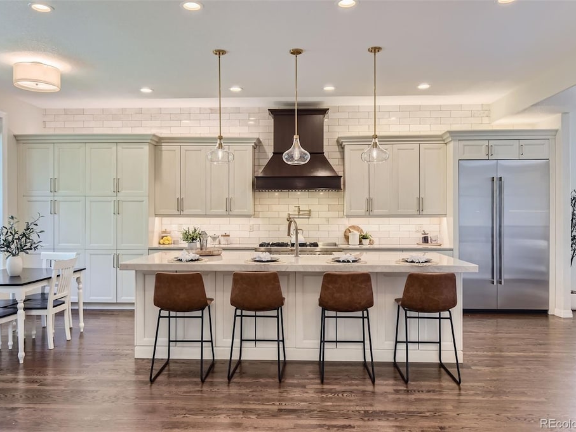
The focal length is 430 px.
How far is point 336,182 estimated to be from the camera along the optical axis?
6.03 m

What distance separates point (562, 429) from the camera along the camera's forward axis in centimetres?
274

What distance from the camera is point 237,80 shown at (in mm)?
5166

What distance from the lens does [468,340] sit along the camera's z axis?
15.0 feet

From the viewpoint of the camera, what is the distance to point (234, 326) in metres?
3.65

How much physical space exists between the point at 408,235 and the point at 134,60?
4409 millimetres

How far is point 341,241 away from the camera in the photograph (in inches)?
256

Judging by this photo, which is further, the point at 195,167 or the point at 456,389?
the point at 195,167

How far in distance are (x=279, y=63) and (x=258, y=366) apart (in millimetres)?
3073

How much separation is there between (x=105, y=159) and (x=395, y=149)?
412 cm

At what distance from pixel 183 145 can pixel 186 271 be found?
9.26 ft

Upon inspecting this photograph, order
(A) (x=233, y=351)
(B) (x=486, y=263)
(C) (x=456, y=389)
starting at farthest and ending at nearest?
(B) (x=486, y=263) → (A) (x=233, y=351) → (C) (x=456, y=389)

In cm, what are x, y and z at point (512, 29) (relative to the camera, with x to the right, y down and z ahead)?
(193, -160, 370)

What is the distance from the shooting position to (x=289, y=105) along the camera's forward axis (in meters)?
6.42

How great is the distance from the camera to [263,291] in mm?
3460

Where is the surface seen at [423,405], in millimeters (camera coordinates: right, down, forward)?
(961, 1343, 3040)

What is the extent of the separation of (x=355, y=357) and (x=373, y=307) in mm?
487

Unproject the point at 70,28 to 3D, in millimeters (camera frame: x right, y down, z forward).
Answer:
(-1880, -1614, 3640)

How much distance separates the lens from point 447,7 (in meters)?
3.29

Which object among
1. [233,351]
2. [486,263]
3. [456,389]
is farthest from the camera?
[486,263]

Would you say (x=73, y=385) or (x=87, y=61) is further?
(x=87, y=61)

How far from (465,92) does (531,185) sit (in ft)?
5.07

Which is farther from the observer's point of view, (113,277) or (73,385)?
(113,277)
